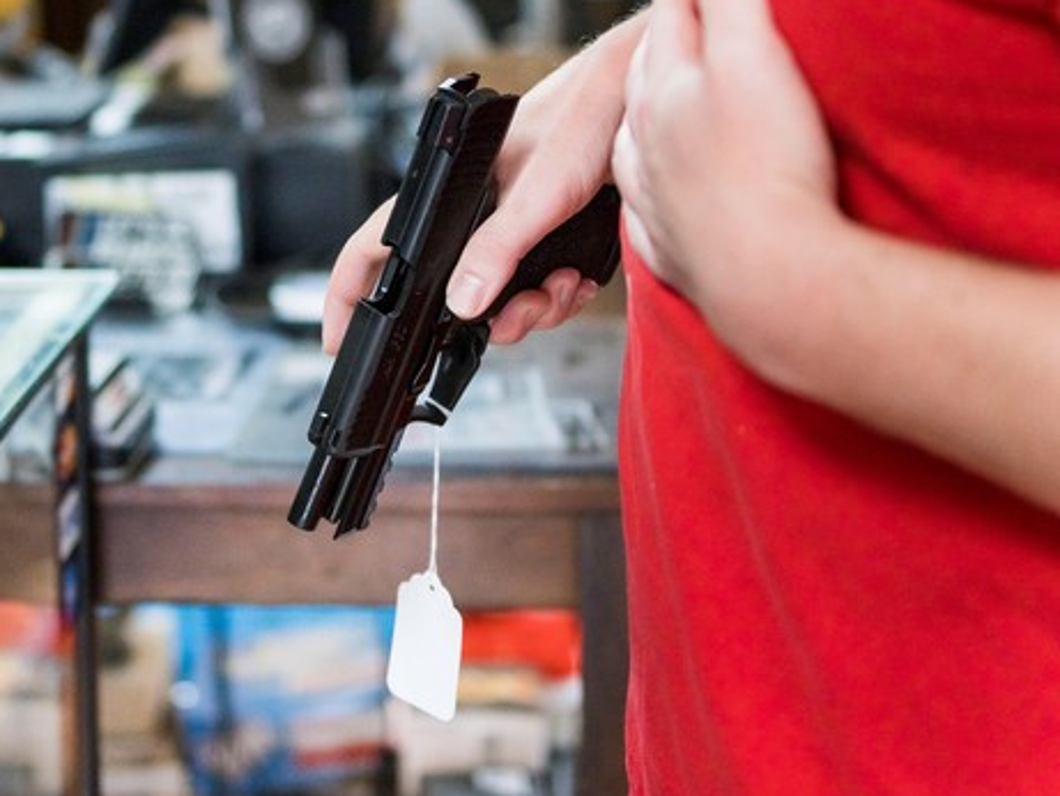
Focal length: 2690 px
1. Measure the width of the pistol grip from the image.
0.032 metres
2. How big is the black semi-automatic pistol along its longest side?
0.212 metres
3. The pistol grip at pixel <571, 249> to the black semi-automatic pistol at pixel <415, 309>, how far?
0.084 metres
